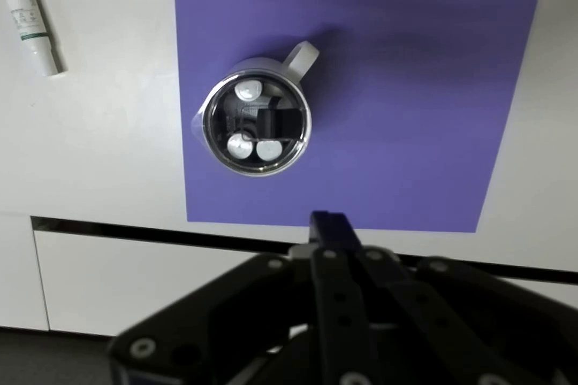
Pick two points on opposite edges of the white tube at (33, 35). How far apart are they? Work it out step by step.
True size ≈ 2.3 cm
Edge pixels: (21, 40), (46, 31)
Size in pixels = √((46 - 21)² + (40 - 31)²) = 27 px
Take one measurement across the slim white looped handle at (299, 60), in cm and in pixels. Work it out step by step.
True size ≈ 3.0 cm
Edge pixels: (288, 77), (311, 44)
Size in pixels = √((311 - 288)² + (77 - 44)²) = 40 px
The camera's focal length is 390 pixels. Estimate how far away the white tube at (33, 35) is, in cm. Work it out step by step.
Depth = focal length × true size / size in pixels = 390 × 2.3 / 27 = 33.2 cm
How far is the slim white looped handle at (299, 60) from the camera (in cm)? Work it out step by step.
Depth = focal length × true size / size in pixels = 390 × 3.0 / 40 = 29.2 cm
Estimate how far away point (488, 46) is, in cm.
36.6
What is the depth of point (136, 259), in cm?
48.0
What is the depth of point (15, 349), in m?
0.53
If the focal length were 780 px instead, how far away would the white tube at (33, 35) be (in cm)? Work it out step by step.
Depth = focal length × true size / size in pixels = 780 × 2.3 / 27 = 66.4 cm
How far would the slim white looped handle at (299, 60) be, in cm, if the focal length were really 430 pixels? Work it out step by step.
Depth = focal length × true size / size in pixels = 430 × 3.0 / 40 = 32.2 cm
